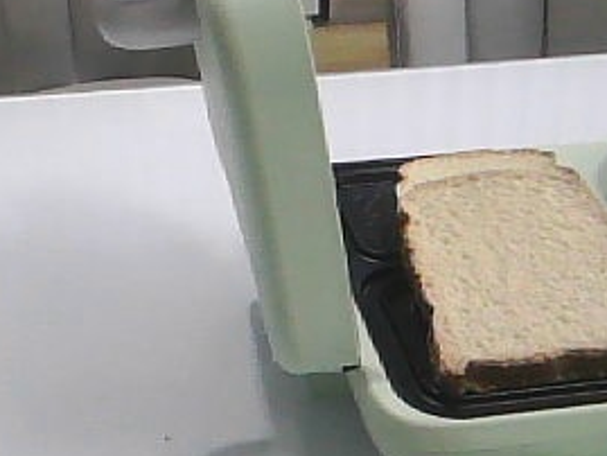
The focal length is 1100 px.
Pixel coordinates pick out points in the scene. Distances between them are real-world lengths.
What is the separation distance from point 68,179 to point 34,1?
3.344 ft

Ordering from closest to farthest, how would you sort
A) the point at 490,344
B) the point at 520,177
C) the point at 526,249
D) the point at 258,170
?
the point at 258,170, the point at 490,344, the point at 526,249, the point at 520,177

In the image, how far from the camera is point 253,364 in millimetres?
579

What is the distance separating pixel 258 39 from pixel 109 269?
0.34 meters

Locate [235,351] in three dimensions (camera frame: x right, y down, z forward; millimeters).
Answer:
(-36, 66, 592)

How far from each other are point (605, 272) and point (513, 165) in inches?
4.38

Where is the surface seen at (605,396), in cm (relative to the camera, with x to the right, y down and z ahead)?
(12.4, 6.9, 45.8)

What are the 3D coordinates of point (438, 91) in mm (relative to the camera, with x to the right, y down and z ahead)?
(114, -115, 931)

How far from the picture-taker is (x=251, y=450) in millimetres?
518

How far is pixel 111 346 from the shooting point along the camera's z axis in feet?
1.95

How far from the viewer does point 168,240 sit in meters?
0.70

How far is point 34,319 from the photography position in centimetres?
62.0

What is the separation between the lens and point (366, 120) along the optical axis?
2.875 feet

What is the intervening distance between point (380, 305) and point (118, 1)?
20.1cm

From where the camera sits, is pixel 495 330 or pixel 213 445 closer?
pixel 495 330

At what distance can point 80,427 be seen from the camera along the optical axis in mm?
535

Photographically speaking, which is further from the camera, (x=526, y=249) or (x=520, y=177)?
(x=520, y=177)

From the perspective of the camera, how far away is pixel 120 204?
74.7 centimetres

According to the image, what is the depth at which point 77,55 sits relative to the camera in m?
1.80

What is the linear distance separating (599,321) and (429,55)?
94.6 centimetres

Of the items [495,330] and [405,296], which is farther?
[405,296]

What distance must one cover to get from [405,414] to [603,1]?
113.8cm

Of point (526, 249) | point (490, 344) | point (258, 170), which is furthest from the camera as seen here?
point (526, 249)
